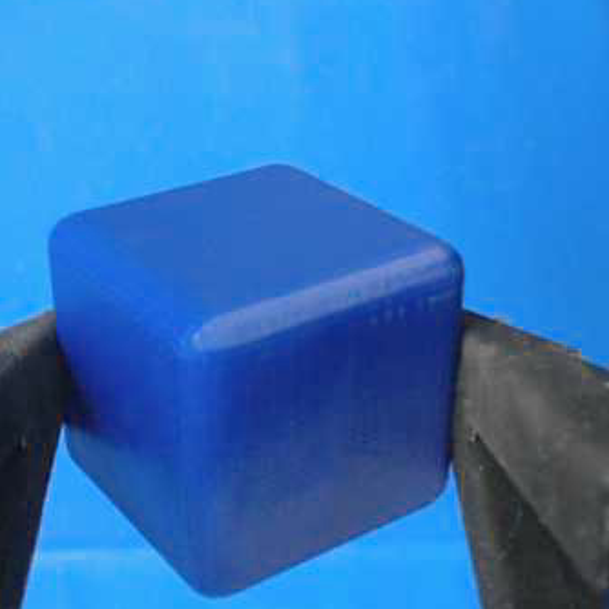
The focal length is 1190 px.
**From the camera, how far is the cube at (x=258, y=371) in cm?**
11.9 centimeters

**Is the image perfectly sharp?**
No, it's slightly soft and grainy.

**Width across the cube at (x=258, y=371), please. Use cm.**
5.0 centimeters

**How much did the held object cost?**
I can't tell its price from the photo.

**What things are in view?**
A blue cube, two dark gripper fingers, a blue background.

